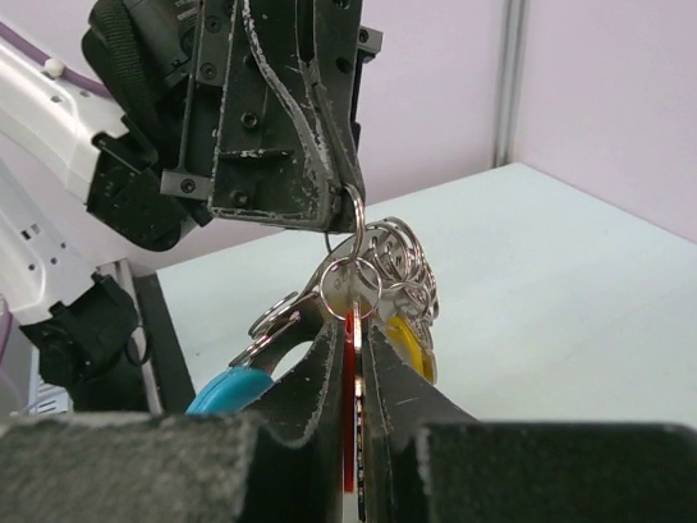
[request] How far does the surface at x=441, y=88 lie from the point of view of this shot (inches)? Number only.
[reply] 34.6
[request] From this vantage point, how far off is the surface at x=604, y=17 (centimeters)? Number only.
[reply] 73.4
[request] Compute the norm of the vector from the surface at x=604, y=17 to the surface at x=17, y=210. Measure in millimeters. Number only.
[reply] 793
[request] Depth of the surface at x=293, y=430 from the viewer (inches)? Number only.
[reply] 2.8
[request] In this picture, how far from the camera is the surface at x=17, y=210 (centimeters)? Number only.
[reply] 40.6
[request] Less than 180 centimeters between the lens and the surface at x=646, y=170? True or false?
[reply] True
